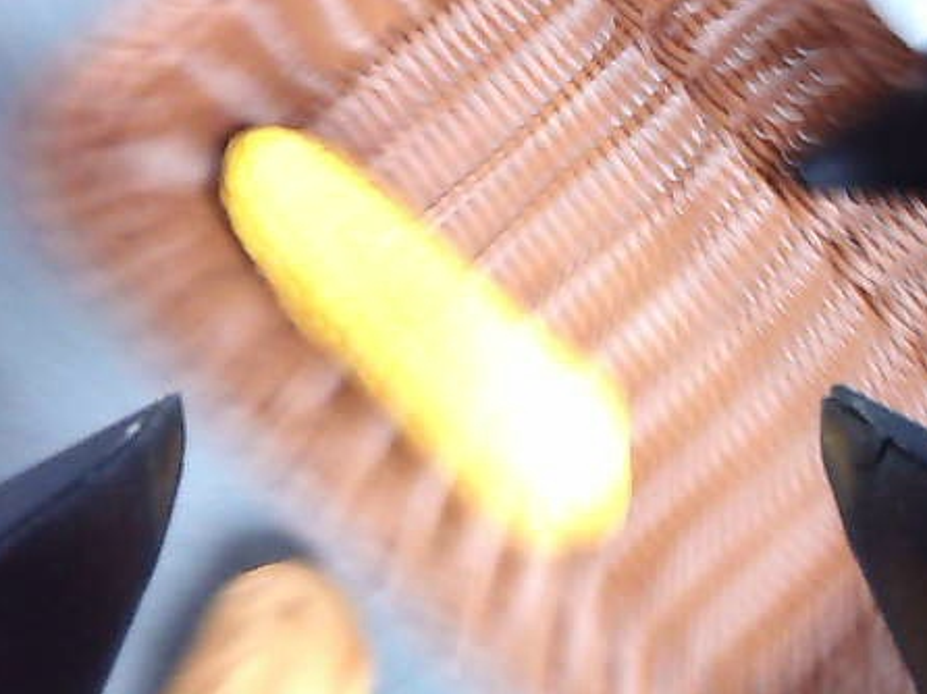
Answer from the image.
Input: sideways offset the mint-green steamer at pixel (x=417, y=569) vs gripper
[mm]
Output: Not visible
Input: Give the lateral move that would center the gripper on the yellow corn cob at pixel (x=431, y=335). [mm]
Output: left by 22
